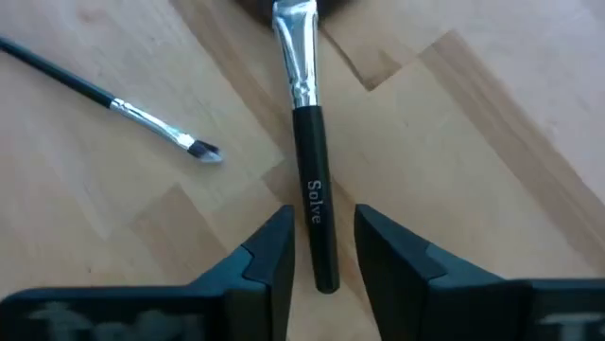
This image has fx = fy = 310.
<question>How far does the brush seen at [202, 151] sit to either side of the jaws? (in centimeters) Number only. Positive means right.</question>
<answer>-5.0</answer>
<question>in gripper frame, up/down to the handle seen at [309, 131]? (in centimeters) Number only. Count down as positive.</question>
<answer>-2.8</answer>
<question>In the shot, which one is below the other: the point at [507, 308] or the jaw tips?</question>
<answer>the point at [507, 308]</answer>
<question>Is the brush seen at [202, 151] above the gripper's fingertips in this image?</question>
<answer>yes</answer>
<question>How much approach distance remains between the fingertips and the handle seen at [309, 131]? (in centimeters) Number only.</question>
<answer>1.4</answer>
